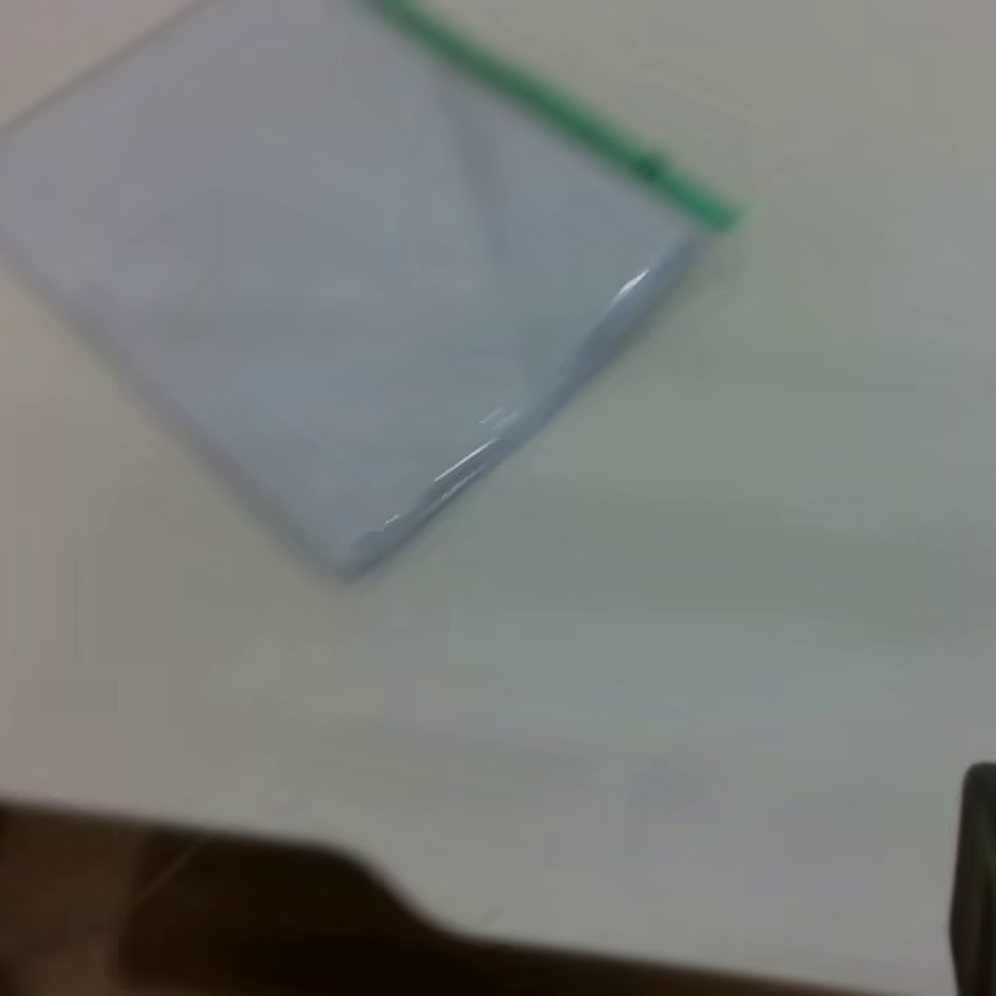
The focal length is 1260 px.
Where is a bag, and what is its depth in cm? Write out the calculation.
Pixel: (339, 272)
Opposite edges: (150, 398), (489, 56)
Apparent size = √((489 − 150)² + (398 − 56)²) = 482 px
Physical size ≈ 23.6 cm
Distance from the camera = focal length × physical size / apparent size = 1260 × 23.6 / 482 = 61.7 cm
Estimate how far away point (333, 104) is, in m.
0.624
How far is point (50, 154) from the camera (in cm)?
62.2
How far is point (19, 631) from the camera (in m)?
0.516
